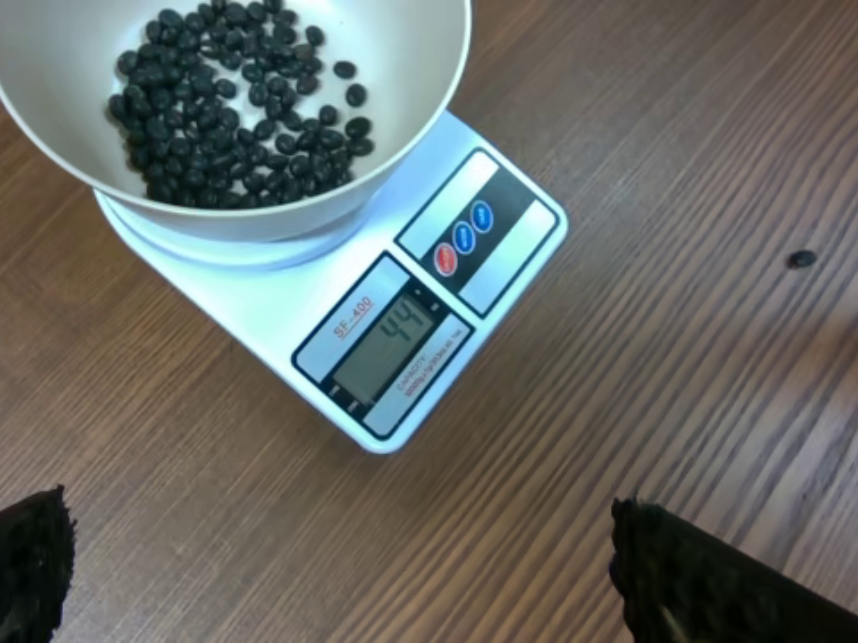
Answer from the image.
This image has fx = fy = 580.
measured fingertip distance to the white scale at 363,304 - 17.1 centimetres.
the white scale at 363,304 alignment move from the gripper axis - 0.4 centimetres right and 3.5 centimetres down.
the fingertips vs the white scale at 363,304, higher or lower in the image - Lower.
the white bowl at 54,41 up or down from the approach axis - Up.
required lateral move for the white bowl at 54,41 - Left.
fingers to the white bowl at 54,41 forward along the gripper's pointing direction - 17.1 centimetres.
